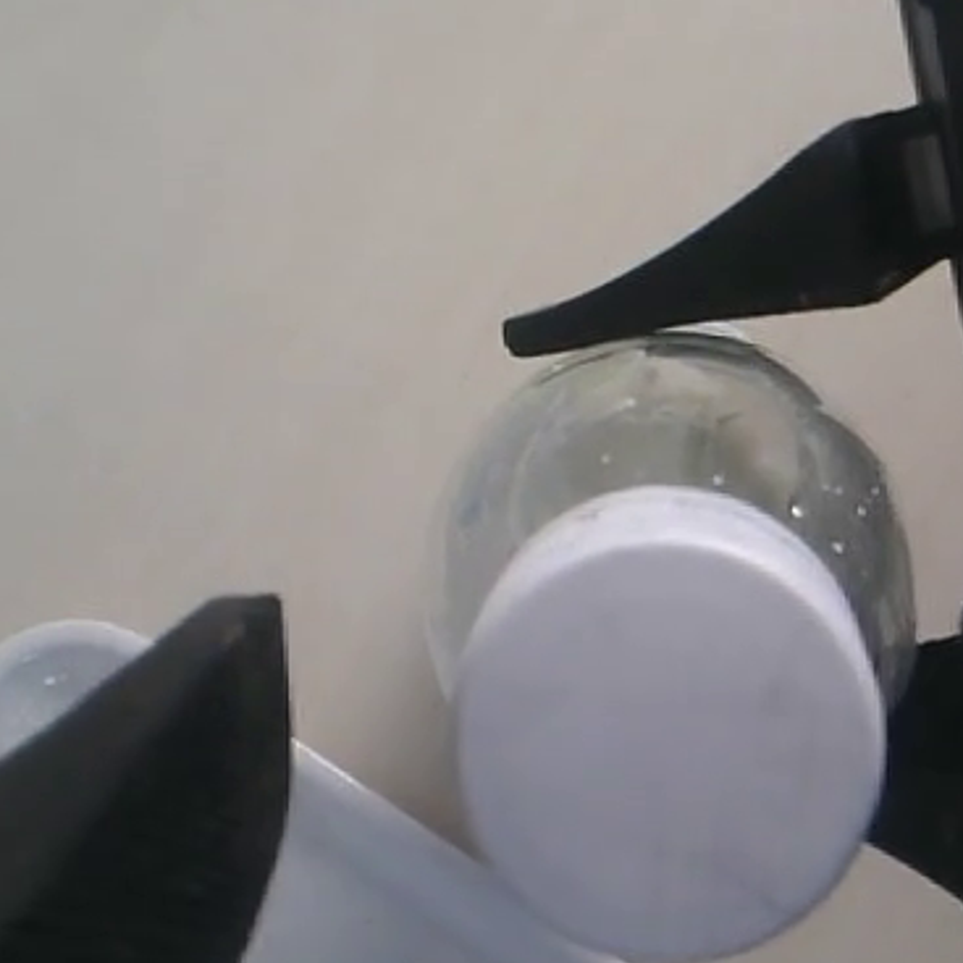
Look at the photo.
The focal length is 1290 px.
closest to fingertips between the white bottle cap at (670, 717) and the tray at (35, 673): The white bottle cap
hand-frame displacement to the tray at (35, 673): 15.1 cm to the left, 12.1 cm down, 18.2 cm forward
